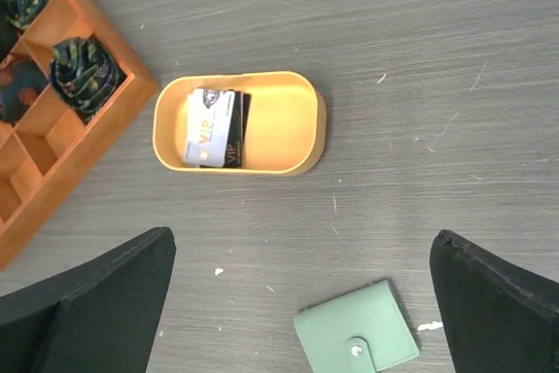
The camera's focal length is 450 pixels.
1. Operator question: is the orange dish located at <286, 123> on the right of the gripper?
no
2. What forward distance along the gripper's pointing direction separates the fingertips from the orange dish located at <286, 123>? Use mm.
274 mm
